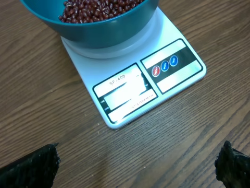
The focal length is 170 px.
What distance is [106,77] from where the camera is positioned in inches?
8.99

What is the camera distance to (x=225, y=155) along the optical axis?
8.6cm

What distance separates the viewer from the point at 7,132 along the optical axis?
0.243m

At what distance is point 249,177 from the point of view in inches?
2.62

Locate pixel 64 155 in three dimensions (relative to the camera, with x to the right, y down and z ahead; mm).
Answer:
(-76, 77, 221)

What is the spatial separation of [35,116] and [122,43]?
15.6 cm

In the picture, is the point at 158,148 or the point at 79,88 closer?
the point at 158,148

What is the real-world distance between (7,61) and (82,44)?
0.159 meters

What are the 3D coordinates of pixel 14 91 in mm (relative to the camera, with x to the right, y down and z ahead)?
(-163, -3, 265)

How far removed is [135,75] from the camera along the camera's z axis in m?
0.224

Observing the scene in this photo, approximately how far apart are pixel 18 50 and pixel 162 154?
277mm

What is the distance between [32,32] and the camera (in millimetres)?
303

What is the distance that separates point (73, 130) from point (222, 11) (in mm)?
296

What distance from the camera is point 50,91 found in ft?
0.840

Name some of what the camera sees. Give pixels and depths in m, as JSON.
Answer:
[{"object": "scale", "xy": [129, 94], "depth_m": 0.219}]

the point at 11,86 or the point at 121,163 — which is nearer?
the point at 121,163

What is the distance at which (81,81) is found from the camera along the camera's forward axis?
0.835 feet
